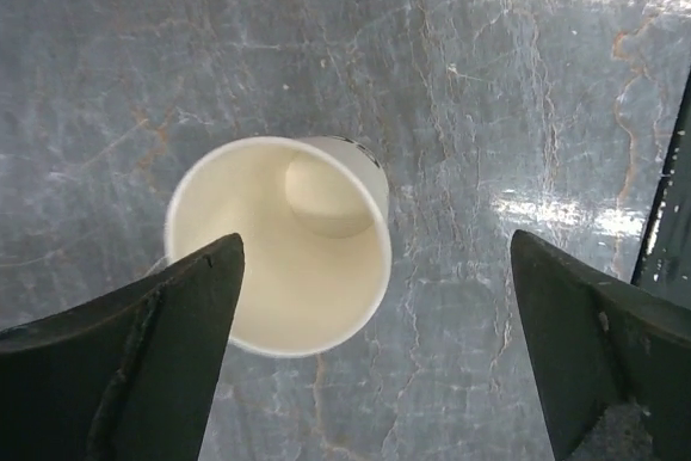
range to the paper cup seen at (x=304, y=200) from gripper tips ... 0.144 m
